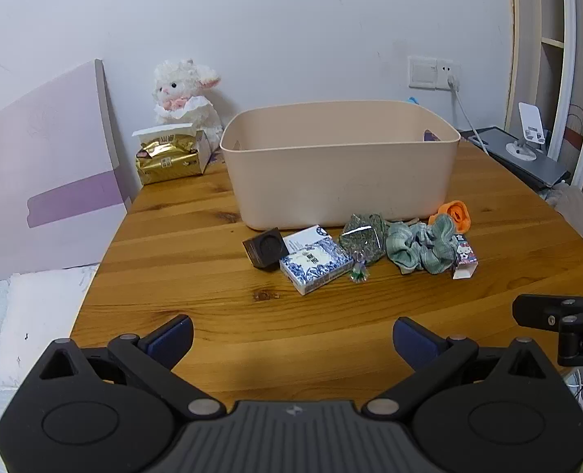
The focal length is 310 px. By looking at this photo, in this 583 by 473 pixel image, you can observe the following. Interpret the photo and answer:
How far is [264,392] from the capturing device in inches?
8.72

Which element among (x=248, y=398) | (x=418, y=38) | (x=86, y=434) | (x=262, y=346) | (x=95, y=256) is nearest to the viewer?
(x=86, y=434)

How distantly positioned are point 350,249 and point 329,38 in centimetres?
57.3

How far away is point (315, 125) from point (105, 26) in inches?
23.32

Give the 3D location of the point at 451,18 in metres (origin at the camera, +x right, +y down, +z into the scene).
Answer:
(0.427, -0.594, 0.582)

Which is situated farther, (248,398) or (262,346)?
(262,346)

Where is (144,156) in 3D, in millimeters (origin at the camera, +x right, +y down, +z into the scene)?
(-284, -156, 528)

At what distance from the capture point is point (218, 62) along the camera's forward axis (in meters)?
0.627

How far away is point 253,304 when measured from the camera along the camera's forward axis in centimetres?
29.8

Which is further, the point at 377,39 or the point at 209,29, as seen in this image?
the point at 377,39

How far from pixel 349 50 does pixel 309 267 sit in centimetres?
60.8

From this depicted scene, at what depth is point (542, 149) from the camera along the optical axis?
0.782 metres

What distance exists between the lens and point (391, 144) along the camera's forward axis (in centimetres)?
29.4

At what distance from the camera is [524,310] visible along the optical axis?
0.134 metres

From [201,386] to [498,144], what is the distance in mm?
879

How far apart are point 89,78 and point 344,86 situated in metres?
0.637

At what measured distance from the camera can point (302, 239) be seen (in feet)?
1.144

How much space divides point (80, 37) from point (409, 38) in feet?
2.752

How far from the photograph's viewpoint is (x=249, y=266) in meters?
0.344

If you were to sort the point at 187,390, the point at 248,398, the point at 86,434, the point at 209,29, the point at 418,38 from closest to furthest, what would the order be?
the point at 86,434
the point at 187,390
the point at 248,398
the point at 209,29
the point at 418,38

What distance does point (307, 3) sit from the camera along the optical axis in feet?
1.835

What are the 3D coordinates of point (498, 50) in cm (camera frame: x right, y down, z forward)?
(62.1, -57.1, 63.2)

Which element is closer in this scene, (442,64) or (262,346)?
(262,346)
